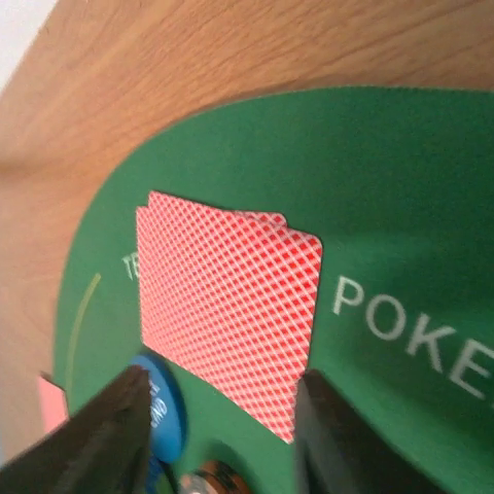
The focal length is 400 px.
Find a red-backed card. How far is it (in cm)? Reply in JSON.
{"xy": [230, 278], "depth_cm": 13.2}
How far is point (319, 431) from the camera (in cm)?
6.9
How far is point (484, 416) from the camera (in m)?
0.077
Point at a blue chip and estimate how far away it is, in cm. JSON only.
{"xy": [168, 417], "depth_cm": 17.1}
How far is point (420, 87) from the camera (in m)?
0.080
